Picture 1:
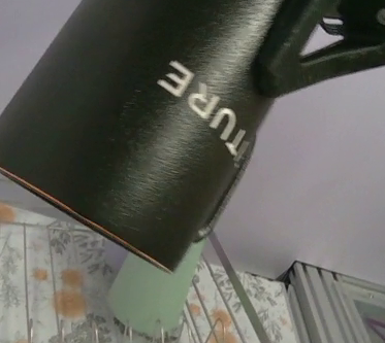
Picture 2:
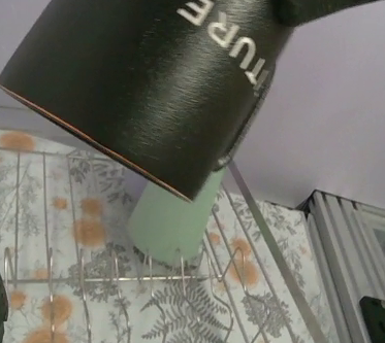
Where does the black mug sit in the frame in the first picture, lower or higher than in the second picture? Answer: lower
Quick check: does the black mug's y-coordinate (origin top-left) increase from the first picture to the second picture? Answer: no
